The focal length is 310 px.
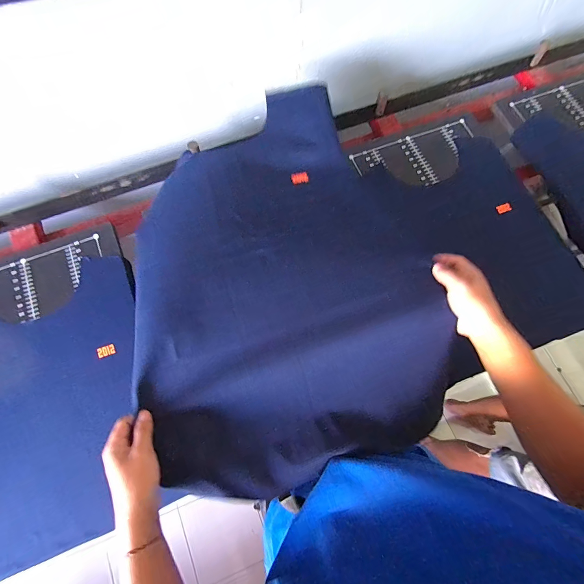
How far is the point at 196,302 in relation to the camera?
0.460 metres

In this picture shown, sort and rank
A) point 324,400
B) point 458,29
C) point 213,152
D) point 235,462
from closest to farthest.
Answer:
point 235,462 < point 324,400 < point 213,152 < point 458,29

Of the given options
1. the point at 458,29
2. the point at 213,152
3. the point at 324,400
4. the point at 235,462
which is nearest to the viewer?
the point at 235,462

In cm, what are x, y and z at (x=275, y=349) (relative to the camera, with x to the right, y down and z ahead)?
(-2.7, 9.0, 46.8)

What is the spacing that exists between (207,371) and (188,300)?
0.110m

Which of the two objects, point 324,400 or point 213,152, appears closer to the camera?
point 324,400

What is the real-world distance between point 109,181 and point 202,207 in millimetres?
316

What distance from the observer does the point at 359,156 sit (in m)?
0.798

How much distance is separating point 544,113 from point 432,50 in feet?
1.336

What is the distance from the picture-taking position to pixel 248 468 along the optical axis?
402 mm

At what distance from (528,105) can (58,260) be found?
4.158 ft

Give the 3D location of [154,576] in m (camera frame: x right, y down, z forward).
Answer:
(-0.154, 0.317, 0.321)

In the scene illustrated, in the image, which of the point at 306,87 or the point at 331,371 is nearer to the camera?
the point at 331,371

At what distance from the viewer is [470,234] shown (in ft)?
2.771

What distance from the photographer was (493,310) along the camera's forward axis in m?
0.433

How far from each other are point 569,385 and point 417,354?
5.711ft

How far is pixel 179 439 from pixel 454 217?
847 mm

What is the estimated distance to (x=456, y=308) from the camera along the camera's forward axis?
0.463m

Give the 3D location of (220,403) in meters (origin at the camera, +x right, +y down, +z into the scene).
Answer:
(-0.103, 0.160, 0.426)

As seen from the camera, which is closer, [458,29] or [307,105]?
[307,105]

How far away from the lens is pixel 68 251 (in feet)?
2.244

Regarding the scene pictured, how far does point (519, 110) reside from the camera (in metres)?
0.887

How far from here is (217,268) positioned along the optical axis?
48.7 cm
